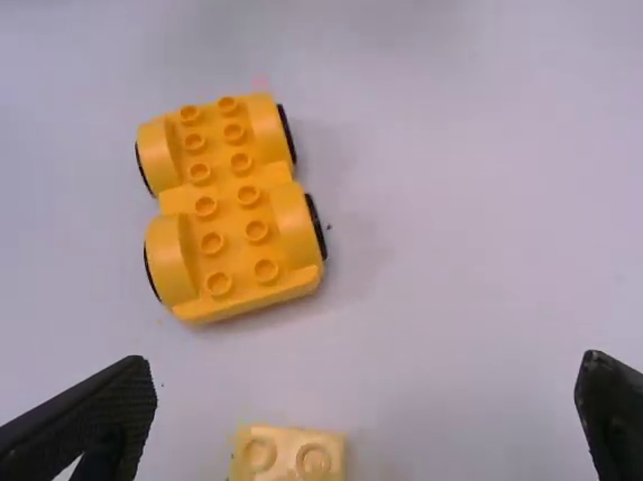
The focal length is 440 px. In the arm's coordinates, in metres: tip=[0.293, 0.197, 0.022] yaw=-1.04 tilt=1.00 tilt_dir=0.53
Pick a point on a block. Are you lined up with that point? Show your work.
Block: pixel (271, 453)
Going straight down, the gripper lands at: (363, 417)
Gap right in the picture ~ -0.027 m
Gap up in the picture ~ -0.012 m
Picture right, in the arm's axes = (cos(yaw), sin(yaw)) = (cos(-1.04), sin(-1.04)) = (0.506, -0.862)
Picture up, in the arm's axes = (-sin(yaw), cos(yaw)) = (0.862, 0.506)
Move = gap right * picture right + gap up * picture up = -0.027 * (0.506, -0.862) + (-0.012) * (0.862, 0.506) = (-0.024, 0.017) m
New position = tip + move = (0.293, 0.197) + (-0.024, 0.017) = (0.269, 0.214) m
Distance to move = sqrt((-0.024)**2 + 0.017**2) = 0.029 m
Lined up (within 0.02 m)? 0.029 >= 0.02, so no
